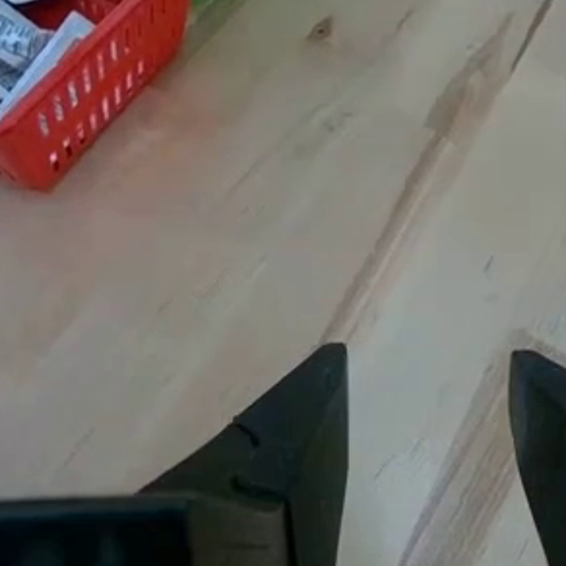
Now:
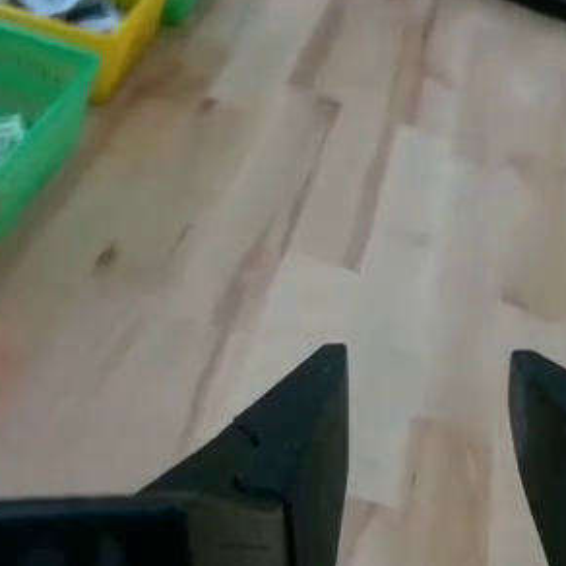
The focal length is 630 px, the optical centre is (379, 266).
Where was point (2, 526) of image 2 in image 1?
on the gripper
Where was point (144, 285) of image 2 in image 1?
[357, 69]
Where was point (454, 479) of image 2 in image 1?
out of view
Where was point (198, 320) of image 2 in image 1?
[412, 119]
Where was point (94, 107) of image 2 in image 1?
out of view
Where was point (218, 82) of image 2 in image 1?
out of view
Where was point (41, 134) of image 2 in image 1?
out of view
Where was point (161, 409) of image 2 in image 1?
[360, 208]
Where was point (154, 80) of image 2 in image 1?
out of view
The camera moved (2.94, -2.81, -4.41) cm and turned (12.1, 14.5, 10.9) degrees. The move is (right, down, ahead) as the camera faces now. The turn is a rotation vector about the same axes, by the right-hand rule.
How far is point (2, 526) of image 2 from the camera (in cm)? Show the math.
Same point in image 1: it moves with the camera, so can't triangulate
Depth ~ 3.5 cm
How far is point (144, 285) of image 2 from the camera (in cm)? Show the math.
Same point in image 1: (357, 69)
Lens distortion: small
With the camera's turn undone = (357, 69) rotated by (-12.1, -14.5, -10.9) degrees = (172, 225)
Parallax in y = 225 - 285 = -60 px
Pixels from centre = 225 - 266 = -41 px
Depth = (focal length * move down - pixels from centre * move ahead) / parallax = (630 * (-2.81) - (-41) * (-4.41)) / (-60) = (-1770.3 - 180.81) / (-60) = -1951.11 / (-60) = 32.5 cm
